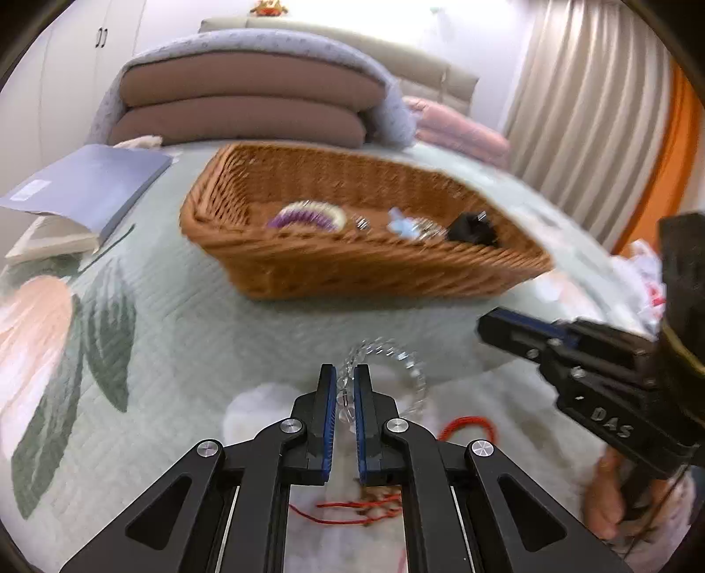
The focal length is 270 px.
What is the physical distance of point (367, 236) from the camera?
0.128 meters

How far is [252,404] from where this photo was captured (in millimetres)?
121

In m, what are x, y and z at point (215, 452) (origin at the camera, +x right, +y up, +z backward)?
(-0.037, -0.042, -0.061)

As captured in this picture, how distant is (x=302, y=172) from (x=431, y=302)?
17.6 cm

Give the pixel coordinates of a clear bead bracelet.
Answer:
(413, 373)

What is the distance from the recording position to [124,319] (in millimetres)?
131

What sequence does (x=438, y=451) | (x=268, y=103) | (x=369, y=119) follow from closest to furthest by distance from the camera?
1. (x=438, y=451)
2. (x=268, y=103)
3. (x=369, y=119)

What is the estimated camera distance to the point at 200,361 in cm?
13.0

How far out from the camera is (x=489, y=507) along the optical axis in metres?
0.043

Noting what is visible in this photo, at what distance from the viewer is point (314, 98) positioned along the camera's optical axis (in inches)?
19.20

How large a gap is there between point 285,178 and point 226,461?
0.821 feet

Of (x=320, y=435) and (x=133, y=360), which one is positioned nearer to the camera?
(x=320, y=435)

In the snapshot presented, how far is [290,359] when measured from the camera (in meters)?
0.146

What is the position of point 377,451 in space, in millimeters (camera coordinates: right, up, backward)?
(9, -44, -71)

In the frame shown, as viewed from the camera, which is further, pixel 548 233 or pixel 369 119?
pixel 369 119

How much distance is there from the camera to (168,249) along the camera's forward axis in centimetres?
18.7

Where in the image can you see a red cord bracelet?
[466, 422]

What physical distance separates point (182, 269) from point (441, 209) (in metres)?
0.289

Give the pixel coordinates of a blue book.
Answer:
(88, 189)

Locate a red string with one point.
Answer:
(351, 522)

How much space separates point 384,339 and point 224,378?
0.098 meters
